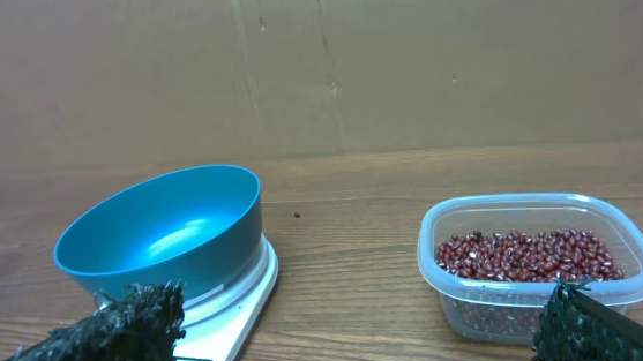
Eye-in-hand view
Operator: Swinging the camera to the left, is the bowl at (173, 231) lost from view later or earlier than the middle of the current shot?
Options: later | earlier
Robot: later
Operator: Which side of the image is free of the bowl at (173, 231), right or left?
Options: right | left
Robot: right
